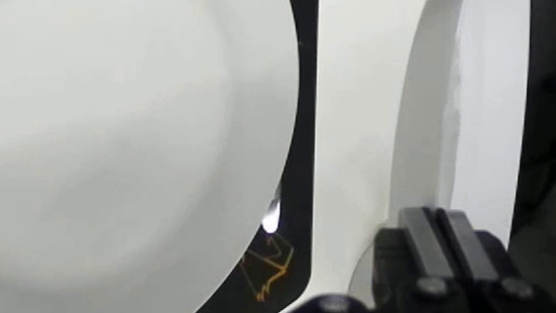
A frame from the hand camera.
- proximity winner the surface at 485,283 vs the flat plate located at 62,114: the surface at 485,283
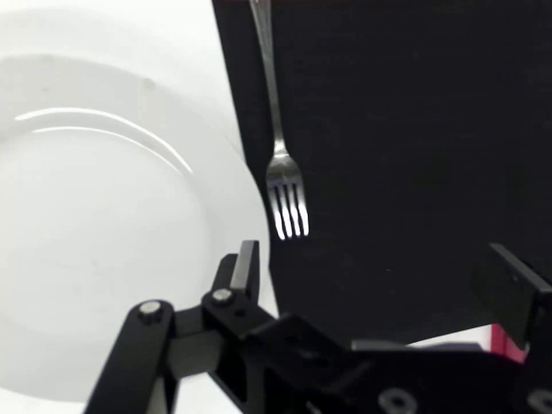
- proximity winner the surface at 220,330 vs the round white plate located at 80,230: the surface at 220,330
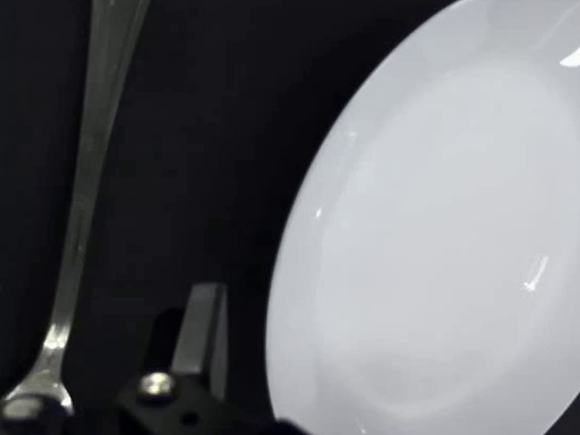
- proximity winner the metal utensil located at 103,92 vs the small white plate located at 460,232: the metal utensil
